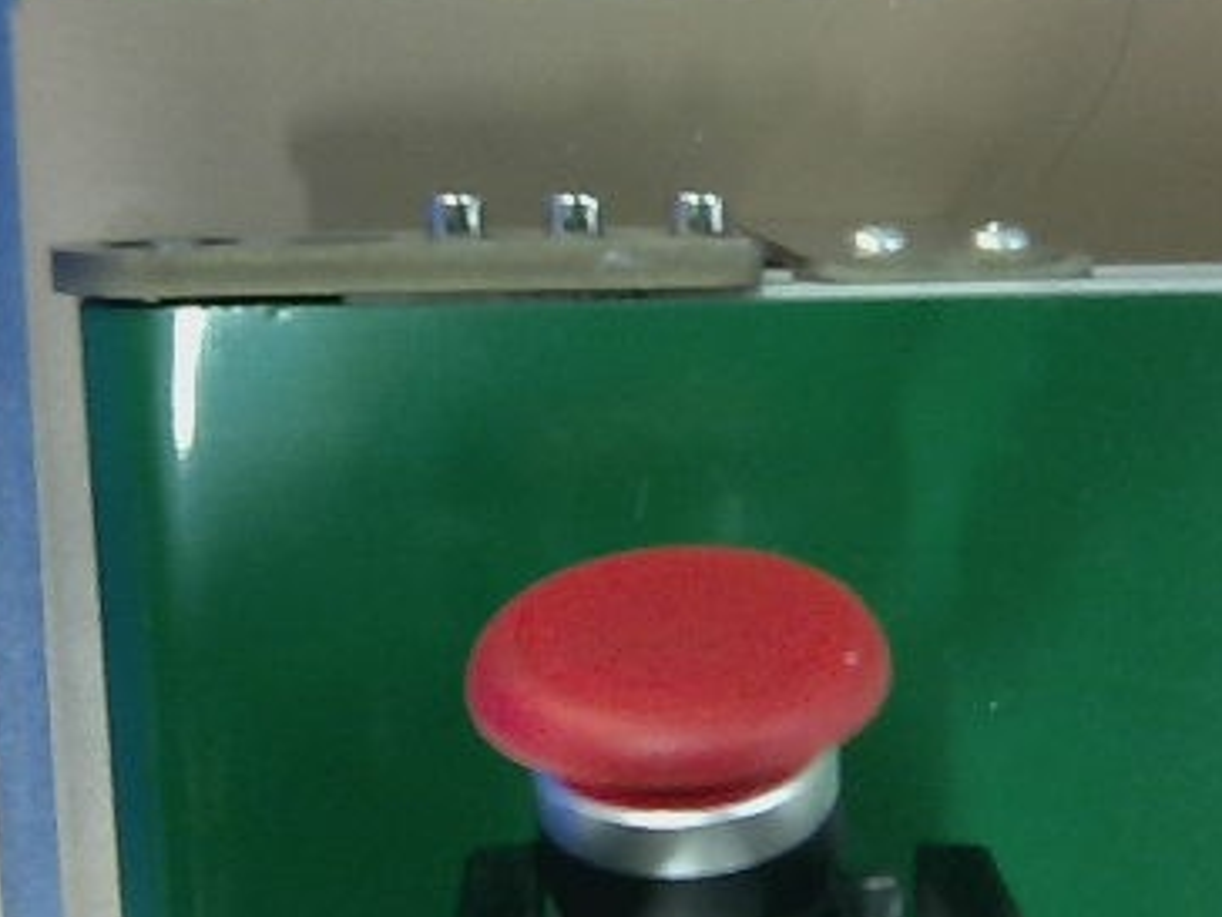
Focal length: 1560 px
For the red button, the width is 3.8 centimeters.
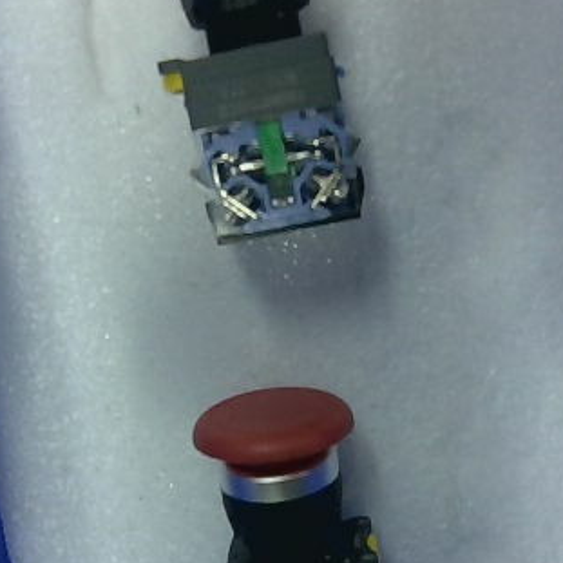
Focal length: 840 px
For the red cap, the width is 3.6 centimeters.
